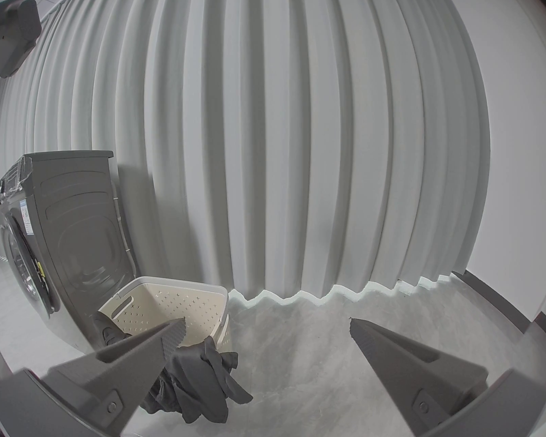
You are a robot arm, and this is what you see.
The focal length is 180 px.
Question: Could you tell me how far apart the point at [238, 121] and the point at [296, 170] really are? Measure in cm. Just the number.
Answer: 32.2

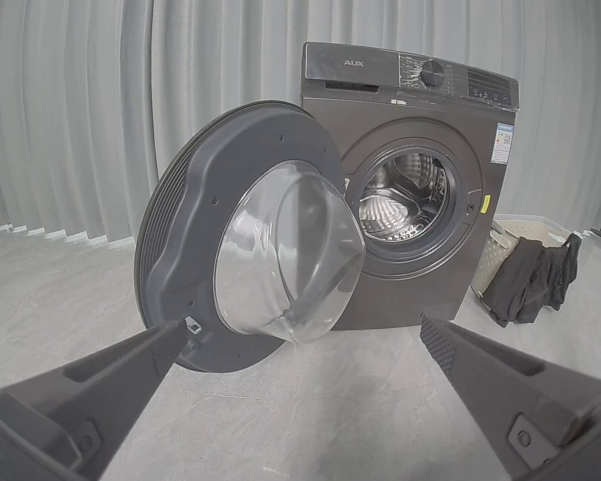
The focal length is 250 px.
Question: Could you tell me how far apart the point at [395, 283] and the point at [97, 139] really are? Measure in cm. Just the number.
Answer: 143.5

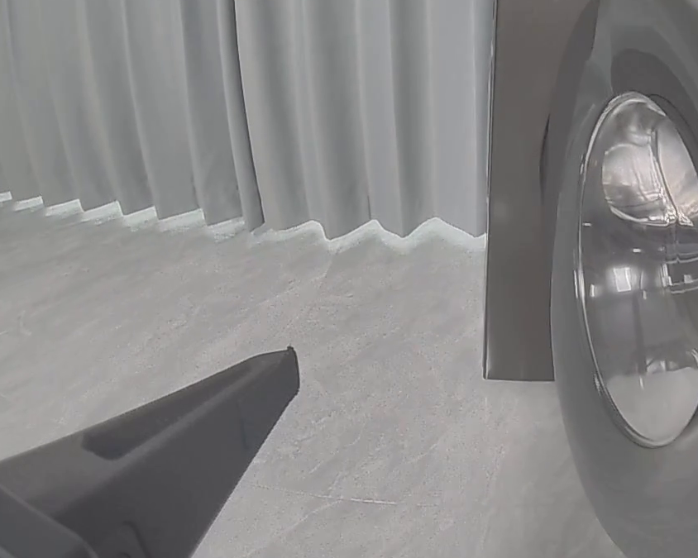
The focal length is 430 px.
Question: Could you tell me how far apart the point at [313, 48] and the point at [489, 413] really are? Measure in cm. Just the number.
Answer: 89.9

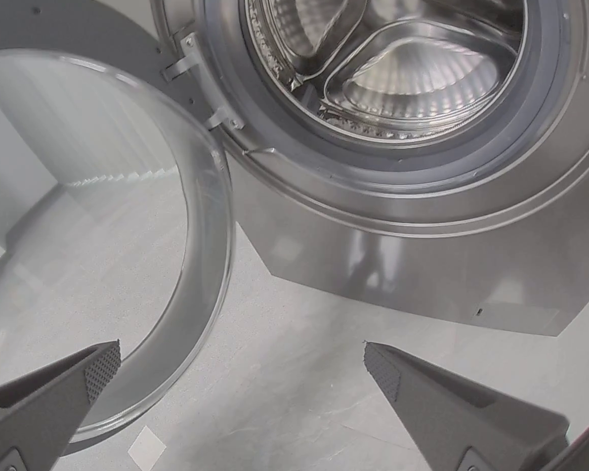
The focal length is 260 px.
Question: Could you tell me how far apart the point at [468, 249] and the point at [240, 34] really are? Measure in cm. Just the number.
Answer: 36.7

